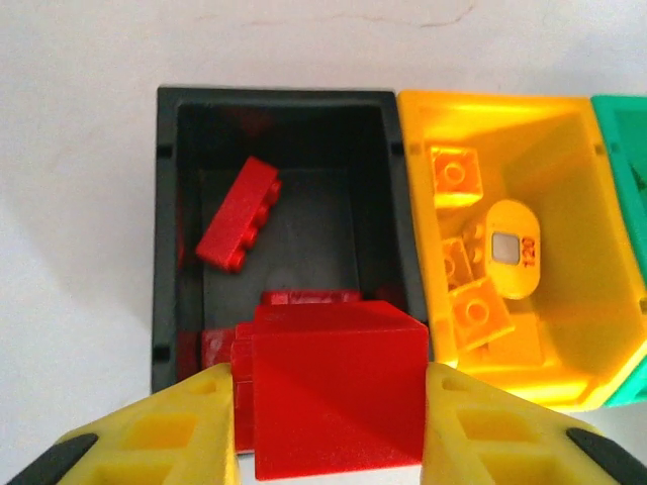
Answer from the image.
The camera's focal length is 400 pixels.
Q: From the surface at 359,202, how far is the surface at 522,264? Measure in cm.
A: It's about 10.8 cm.
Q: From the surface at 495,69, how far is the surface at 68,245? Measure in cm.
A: It's about 34.1 cm.
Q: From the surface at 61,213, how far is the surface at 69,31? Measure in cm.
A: It's about 13.1 cm.
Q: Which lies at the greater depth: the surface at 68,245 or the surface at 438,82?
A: It would be the surface at 438,82.
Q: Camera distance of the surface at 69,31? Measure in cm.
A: It's about 27.0 cm away.
